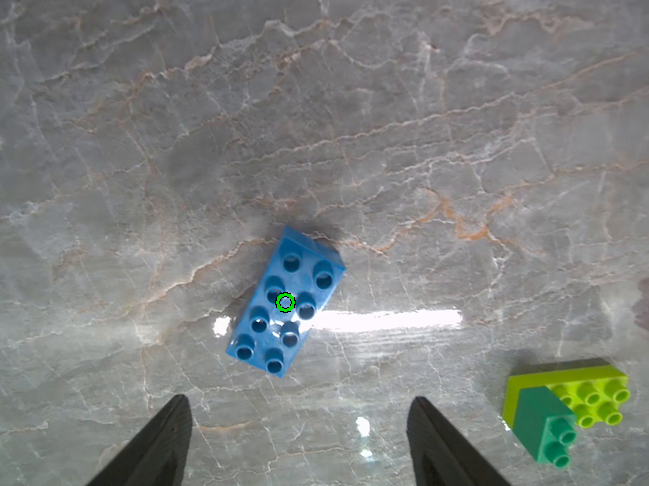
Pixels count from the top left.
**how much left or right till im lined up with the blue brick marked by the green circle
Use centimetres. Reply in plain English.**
Laterally, the blue brick marked by the green circle lies away from the gripper tips by 0.4cm to the left.

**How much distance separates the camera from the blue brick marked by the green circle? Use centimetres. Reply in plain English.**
The blue brick marked by the green circle has a depth from the camera of 12.9cm.

